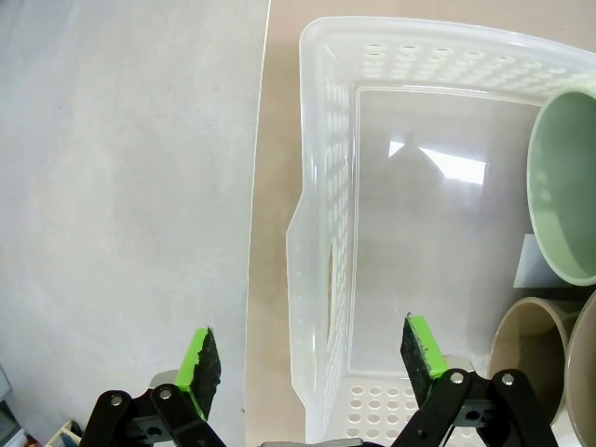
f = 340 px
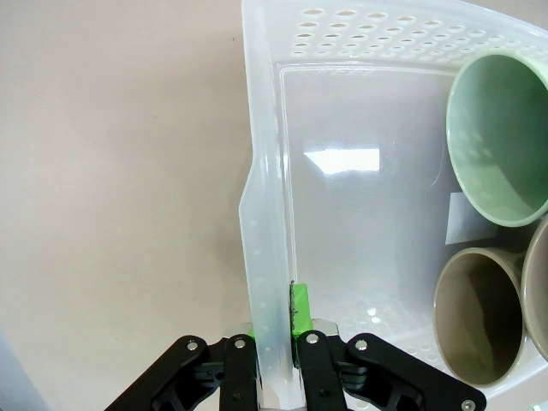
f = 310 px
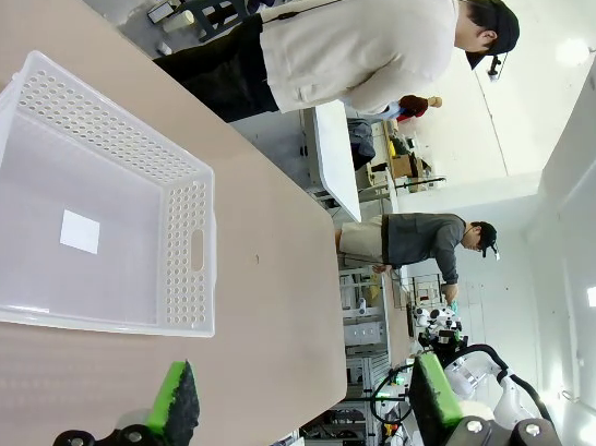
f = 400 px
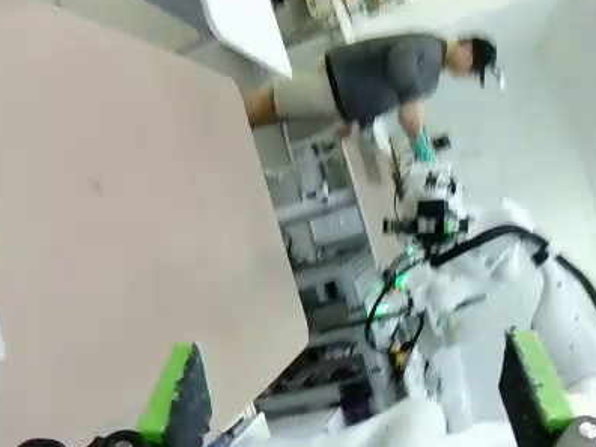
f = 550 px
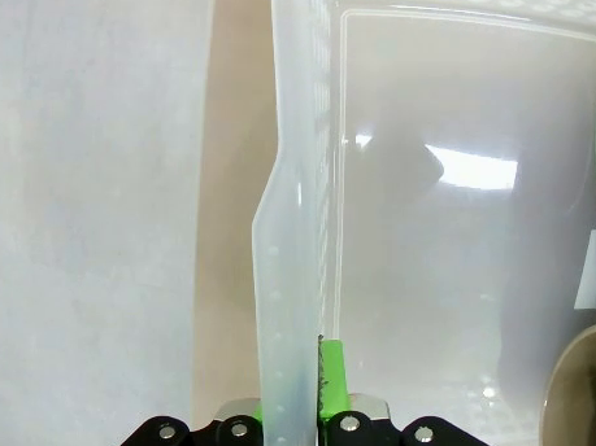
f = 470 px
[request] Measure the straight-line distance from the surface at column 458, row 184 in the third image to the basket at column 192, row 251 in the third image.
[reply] 452.5 centimeters or so.
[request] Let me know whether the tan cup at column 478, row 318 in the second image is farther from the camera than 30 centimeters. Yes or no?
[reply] no
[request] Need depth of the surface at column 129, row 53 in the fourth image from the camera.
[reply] The depth is 74.7 centimeters.
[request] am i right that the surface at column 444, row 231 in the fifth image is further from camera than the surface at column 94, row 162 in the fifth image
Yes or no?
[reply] no
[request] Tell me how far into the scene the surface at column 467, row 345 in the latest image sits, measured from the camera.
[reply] The depth is 20.4 centimeters.
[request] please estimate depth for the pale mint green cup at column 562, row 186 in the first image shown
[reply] Depth: 13.7 centimeters.
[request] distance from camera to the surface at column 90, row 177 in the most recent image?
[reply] The surface at column 90, row 177 in the most recent image sits about 113.4 centimeters away.
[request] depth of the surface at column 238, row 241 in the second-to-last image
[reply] I'd estimate 92.3 centimeters.
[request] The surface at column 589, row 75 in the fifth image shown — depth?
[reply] Approximately 17.0 centimeters.
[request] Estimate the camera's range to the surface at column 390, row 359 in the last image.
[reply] I'd estimate 20.8 centimeters.
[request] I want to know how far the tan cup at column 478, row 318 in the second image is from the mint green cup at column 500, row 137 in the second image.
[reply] It's about 12.3 centimeters.
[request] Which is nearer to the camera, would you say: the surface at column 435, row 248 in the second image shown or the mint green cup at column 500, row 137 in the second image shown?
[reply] The mint green cup at column 500, row 137 in the second image shown sits closer.
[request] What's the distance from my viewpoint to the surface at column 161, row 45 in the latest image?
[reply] Around 101.2 centimeters.
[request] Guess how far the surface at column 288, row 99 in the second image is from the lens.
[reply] Roughly 17.3 centimeters.
